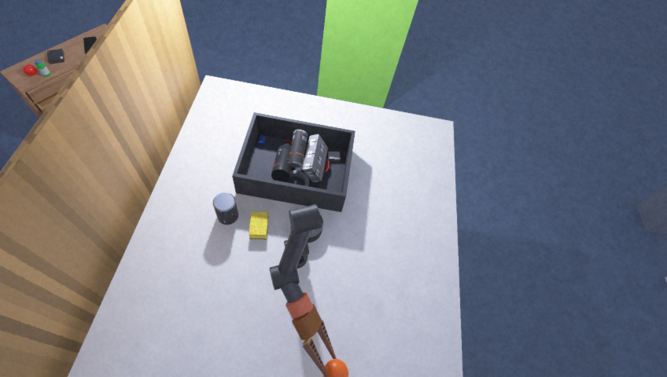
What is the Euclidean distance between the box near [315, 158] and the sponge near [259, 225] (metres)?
0.32 m
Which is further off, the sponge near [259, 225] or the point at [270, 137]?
the point at [270, 137]
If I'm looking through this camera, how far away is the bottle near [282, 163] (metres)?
1.38 m
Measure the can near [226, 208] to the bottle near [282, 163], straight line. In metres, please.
0.27 m
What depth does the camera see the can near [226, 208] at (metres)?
1.24 m
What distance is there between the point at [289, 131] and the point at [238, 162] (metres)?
0.27 m
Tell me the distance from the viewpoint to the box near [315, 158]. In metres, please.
1.39 m
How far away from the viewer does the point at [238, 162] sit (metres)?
1.33 m
